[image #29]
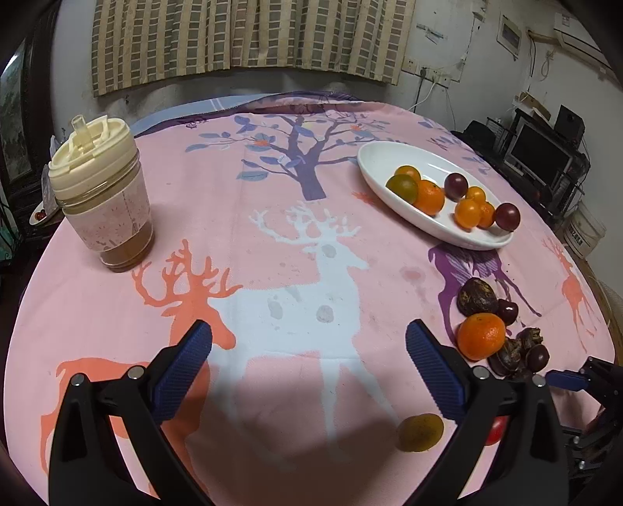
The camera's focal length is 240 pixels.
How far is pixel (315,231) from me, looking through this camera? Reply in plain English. Roughly 23 cm.
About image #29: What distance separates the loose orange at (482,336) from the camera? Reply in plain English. Around 14 cm.
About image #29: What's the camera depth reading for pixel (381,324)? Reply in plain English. Looks like 17 cm.
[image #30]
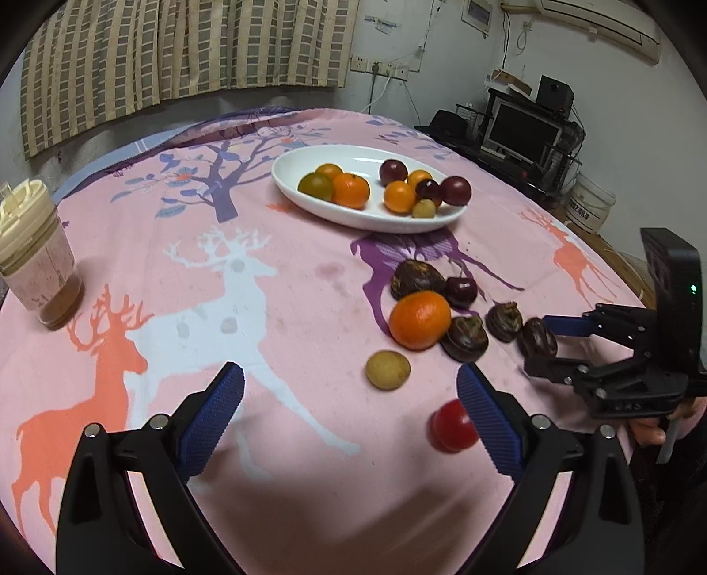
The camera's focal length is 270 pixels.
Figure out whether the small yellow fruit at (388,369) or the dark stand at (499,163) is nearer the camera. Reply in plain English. I'd say the small yellow fruit.
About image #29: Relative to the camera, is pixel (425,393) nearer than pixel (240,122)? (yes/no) Yes.
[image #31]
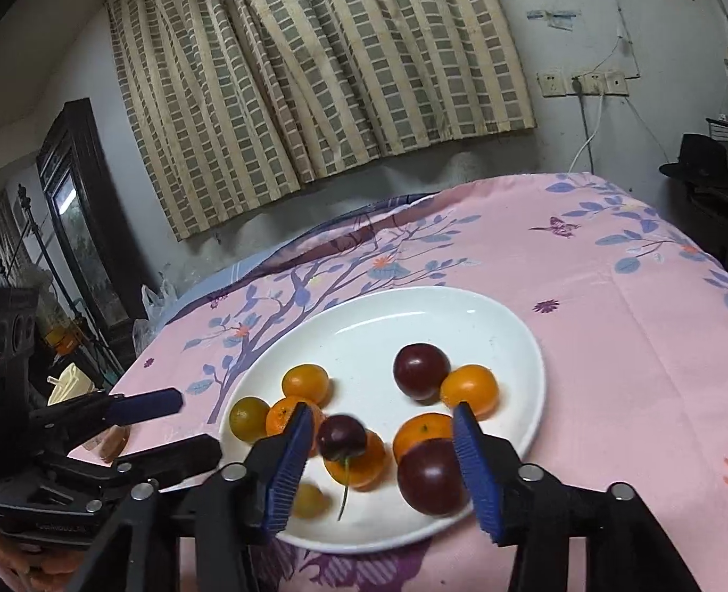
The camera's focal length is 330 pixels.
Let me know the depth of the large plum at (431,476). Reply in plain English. It's 12 cm away.
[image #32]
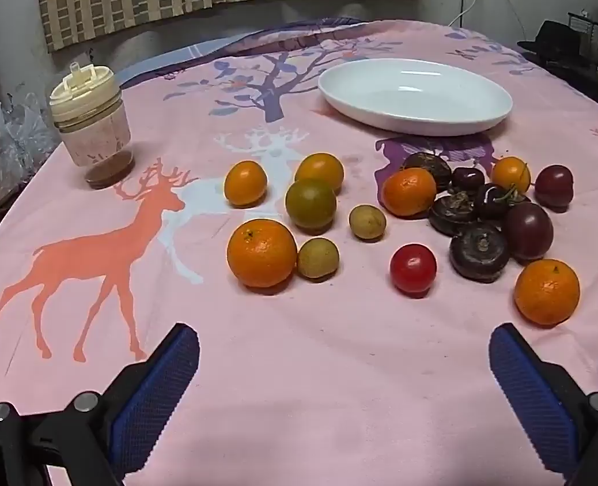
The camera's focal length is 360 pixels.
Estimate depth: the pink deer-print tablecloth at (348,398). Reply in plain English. The camera is 17 cm from the pink deer-print tablecloth at (348,398).
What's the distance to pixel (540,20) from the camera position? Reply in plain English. I'd estimate 107 cm.
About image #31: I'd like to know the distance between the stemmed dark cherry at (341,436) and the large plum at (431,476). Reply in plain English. Close to 5 cm.
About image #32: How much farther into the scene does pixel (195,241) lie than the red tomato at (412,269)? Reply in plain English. Close to 7 cm.
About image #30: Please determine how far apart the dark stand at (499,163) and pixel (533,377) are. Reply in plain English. Best guess: 119 cm.
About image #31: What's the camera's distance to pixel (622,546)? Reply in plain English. The camera is 4 cm from pixel (622,546).
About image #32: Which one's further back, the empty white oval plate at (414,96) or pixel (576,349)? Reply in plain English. The empty white oval plate at (414,96) is more distant.
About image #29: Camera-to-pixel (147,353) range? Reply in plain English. Looks like 13 cm.
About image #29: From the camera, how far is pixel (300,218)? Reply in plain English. That's 24 cm.
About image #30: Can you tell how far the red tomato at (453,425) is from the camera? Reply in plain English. I'd say 13 cm.
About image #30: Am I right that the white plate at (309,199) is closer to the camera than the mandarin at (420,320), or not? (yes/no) No.
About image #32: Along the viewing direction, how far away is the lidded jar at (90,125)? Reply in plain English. Approximately 30 cm.
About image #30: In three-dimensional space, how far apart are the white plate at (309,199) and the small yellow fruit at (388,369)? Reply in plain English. 17 cm
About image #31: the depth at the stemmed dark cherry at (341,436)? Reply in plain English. 15 cm.
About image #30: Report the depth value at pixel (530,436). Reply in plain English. 6 cm or so.
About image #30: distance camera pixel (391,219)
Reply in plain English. Approximately 24 cm.
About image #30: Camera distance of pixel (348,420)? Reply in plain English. Its depth is about 14 cm.
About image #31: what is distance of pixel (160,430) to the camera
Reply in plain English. Somewhere near 32 cm.
